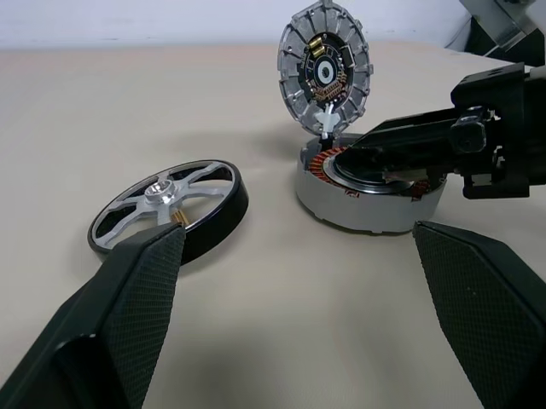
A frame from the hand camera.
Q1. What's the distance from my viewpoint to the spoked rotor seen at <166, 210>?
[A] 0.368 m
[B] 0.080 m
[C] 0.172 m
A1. [C]

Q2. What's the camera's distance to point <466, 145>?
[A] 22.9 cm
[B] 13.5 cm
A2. [B]

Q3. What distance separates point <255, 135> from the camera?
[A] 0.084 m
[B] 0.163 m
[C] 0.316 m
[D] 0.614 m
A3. [C]

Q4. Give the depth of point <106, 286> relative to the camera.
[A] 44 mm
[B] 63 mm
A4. [B]

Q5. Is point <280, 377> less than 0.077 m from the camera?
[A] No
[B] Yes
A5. [A]

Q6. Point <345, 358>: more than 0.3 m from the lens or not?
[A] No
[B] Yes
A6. [A]

